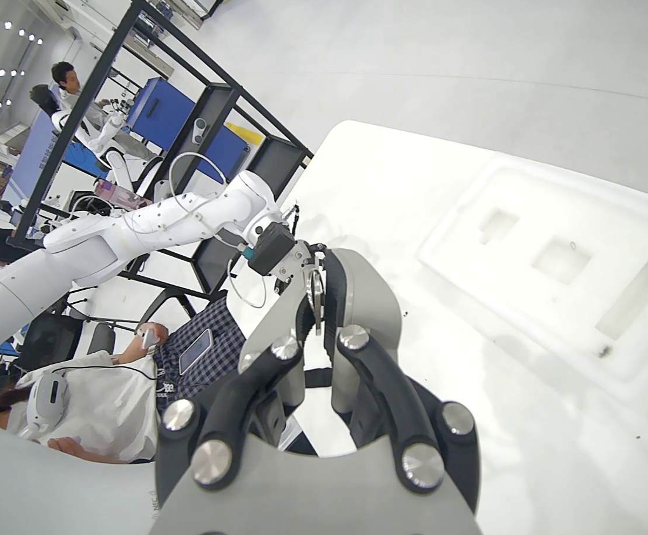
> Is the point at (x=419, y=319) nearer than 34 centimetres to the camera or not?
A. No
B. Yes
A
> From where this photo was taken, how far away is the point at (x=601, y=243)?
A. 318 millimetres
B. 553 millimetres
A
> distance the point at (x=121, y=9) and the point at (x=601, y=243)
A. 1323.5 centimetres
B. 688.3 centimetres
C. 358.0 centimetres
B
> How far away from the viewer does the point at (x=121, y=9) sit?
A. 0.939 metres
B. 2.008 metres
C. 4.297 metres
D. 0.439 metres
C
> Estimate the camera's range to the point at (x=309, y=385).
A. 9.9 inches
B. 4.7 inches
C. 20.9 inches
C
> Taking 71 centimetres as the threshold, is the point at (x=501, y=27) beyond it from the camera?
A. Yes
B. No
A
